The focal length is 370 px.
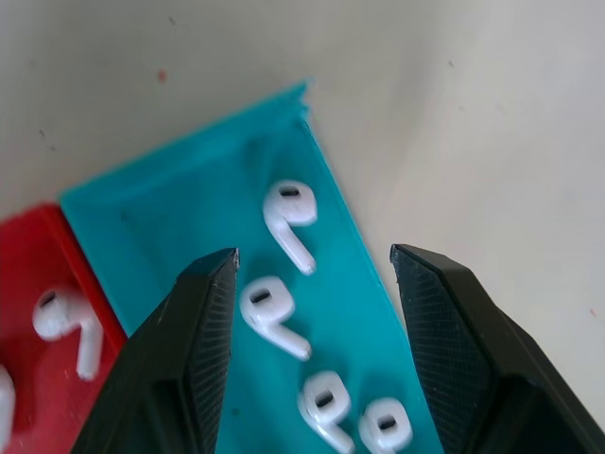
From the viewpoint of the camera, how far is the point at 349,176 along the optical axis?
14.3 centimetres

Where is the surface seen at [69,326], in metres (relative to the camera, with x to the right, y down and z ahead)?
(-0.073, 0.032, 0.119)

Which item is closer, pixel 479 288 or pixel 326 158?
pixel 479 288

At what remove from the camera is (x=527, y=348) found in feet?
0.206

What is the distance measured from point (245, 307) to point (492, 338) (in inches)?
3.18

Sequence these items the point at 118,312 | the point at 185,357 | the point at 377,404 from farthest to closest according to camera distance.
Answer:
the point at 377,404 > the point at 118,312 > the point at 185,357

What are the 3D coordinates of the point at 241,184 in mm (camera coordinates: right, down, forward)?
(-20, -15, 134)

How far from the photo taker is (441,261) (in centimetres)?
8.4

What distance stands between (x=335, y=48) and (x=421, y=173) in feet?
0.188

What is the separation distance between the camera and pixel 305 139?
0.437 ft

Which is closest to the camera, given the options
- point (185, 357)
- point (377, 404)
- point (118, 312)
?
point (185, 357)

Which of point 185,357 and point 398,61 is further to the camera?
point 398,61

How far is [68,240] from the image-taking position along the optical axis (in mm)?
106

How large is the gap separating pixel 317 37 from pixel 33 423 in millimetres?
172

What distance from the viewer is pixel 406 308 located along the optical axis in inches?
3.91

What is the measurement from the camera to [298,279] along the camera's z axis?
5.47 inches

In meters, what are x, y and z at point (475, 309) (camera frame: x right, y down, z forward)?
(0.032, 0.015, 0.068)

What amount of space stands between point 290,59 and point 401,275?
0.282ft

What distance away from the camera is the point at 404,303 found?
105 millimetres

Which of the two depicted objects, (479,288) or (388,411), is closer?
(479,288)

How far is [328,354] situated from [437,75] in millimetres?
115

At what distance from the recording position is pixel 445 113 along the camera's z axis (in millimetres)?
145

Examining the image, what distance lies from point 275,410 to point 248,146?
99 millimetres
